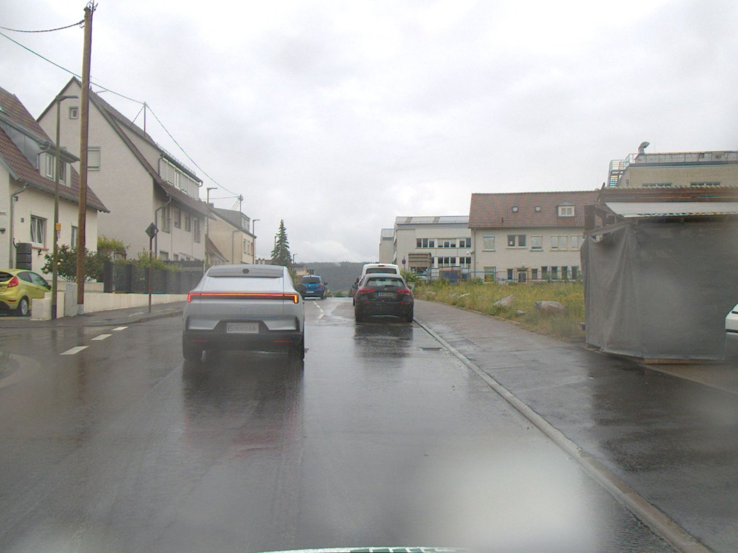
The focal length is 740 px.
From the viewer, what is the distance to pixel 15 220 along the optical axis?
2796cm

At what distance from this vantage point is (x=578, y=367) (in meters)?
11.0

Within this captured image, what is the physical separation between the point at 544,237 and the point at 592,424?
72172 millimetres

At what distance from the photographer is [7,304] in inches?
899

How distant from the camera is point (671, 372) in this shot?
396 inches

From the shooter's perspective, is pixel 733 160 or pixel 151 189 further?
pixel 733 160

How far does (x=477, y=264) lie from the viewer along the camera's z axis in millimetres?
78765

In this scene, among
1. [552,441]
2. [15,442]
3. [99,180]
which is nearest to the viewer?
[552,441]

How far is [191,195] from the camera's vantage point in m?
56.9

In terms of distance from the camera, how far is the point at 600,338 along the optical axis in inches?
507

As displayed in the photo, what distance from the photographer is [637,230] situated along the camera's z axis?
11003 mm

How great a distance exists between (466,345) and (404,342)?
24.8 feet

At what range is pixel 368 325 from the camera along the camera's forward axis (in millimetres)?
22476

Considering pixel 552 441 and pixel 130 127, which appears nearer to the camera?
pixel 552 441

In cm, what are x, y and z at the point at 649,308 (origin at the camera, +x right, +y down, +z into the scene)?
(411, 44, 1090)

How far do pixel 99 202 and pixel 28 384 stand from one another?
29.1 metres

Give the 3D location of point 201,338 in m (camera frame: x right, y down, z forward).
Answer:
(-2.52, 0.88, 11.17)

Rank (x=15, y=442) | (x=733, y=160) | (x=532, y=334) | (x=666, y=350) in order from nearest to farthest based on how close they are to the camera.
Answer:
(x=666, y=350) → (x=532, y=334) → (x=15, y=442) → (x=733, y=160)

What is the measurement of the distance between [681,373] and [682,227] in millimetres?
2040

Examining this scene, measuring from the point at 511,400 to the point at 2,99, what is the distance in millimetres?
33051

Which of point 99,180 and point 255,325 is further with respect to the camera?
point 99,180

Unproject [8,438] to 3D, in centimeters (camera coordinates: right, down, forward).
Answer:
(-1325, 567, 2749)

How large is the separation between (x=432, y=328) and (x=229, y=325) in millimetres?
9184
